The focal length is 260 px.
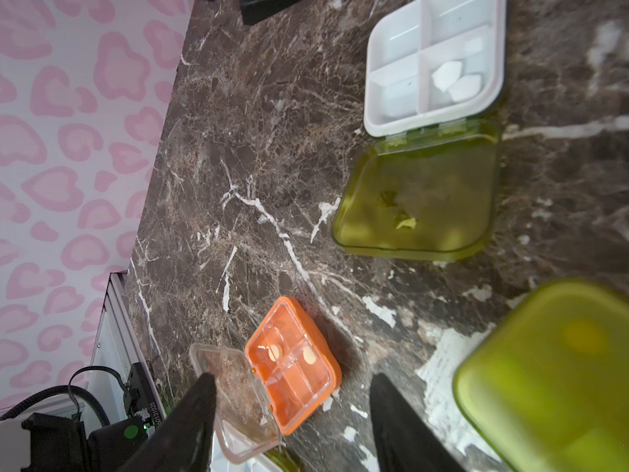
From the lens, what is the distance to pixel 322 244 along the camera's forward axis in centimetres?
19.5

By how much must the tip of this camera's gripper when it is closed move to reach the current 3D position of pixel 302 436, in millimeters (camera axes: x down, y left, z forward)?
(84, 0, 96)

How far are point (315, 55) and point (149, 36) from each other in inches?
14.46

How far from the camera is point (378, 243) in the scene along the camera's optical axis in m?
0.169

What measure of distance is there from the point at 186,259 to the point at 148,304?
5.15 inches

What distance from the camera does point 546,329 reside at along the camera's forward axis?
110 millimetres

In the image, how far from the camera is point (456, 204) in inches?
5.74

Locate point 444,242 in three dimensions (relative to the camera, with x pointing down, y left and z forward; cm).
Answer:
(0.3, -6.8, 14.7)

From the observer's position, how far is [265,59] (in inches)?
10.04

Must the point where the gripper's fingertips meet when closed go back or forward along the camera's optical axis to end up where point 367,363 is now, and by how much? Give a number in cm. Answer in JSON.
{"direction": "forward", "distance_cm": 7.3}

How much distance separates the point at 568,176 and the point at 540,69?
0.158ft

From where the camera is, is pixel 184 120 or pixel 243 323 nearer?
pixel 243 323

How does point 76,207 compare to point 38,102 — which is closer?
point 38,102

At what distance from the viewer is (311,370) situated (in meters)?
0.177

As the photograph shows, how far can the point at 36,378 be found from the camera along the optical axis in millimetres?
478

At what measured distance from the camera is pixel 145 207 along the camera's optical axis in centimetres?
42.1

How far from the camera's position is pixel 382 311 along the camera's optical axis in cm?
16.5

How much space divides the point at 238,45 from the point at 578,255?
1.073 feet

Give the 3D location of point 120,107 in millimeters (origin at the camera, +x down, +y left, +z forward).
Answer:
(-201, 325, 412)

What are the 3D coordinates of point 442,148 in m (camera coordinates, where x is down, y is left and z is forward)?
(-0.044, -0.068, 0.151)

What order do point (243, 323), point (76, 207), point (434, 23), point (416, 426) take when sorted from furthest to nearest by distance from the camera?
point (76, 207)
point (243, 323)
point (434, 23)
point (416, 426)

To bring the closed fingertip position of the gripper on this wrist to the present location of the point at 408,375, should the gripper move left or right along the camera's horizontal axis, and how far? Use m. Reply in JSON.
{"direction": "right", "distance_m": 0.060}

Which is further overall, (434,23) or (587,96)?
(434,23)

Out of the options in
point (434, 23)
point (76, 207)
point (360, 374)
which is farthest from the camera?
point (76, 207)

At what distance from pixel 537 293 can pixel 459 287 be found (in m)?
0.032

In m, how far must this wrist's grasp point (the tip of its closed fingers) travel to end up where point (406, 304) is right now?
0.088

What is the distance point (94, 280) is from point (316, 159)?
540 millimetres
